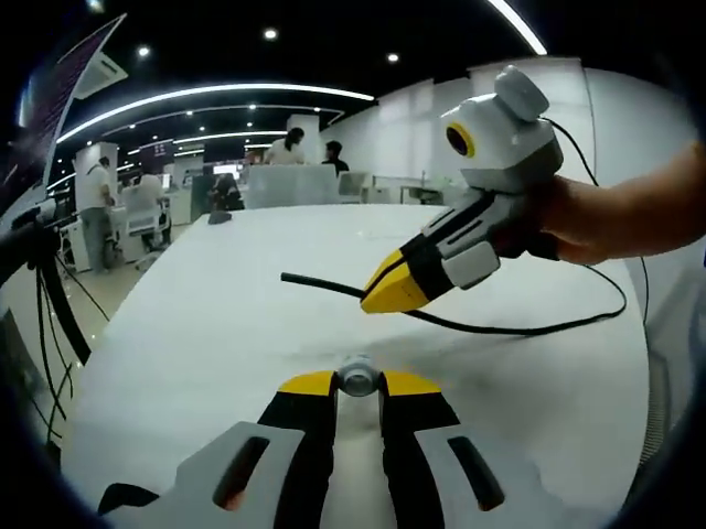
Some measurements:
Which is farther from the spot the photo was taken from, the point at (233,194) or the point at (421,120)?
The point at (421,120).
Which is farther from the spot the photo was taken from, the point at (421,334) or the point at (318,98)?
The point at (318,98).
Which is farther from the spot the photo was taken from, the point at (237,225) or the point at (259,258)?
The point at (237,225).
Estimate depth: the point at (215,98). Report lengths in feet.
11.3 feet.
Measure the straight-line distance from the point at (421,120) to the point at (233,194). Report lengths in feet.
10.3 feet.
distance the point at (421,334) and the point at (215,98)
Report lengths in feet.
19.4 feet.
